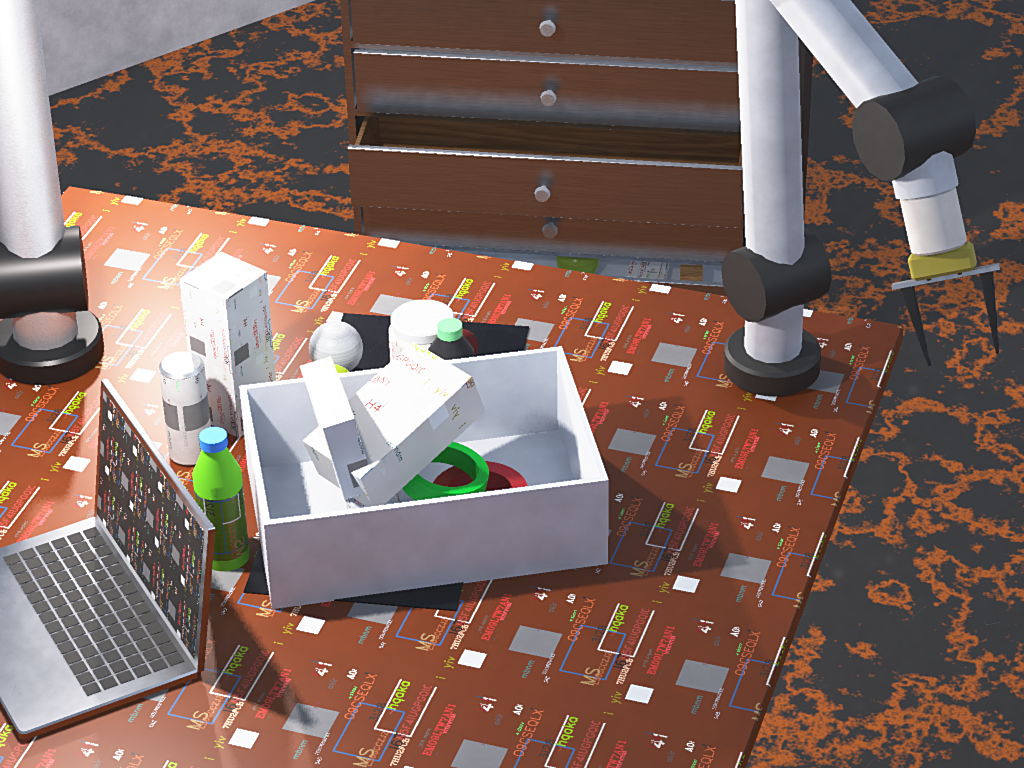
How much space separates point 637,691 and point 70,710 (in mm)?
598

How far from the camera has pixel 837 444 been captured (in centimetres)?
316.2

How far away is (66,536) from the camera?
3.030 meters

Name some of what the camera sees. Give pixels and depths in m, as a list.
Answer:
- can (184, 405): 3.094 m

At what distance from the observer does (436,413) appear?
2.955 meters

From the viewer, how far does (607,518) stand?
295.2 cm

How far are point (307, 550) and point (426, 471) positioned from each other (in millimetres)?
271

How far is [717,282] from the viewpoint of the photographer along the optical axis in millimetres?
4813

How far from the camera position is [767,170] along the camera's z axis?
3.097 metres

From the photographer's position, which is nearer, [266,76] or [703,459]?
[703,459]

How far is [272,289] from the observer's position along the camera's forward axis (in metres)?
3.451

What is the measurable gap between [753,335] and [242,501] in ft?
2.227

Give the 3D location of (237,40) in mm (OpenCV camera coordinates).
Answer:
(-605, -757, 5865)

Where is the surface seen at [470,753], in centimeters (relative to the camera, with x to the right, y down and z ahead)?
(-4.3, 38.2, 274.9)

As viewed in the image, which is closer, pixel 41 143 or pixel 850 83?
pixel 850 83

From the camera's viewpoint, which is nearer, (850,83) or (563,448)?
(850,83)

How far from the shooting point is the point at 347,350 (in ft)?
10.667

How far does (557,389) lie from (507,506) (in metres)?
0.276
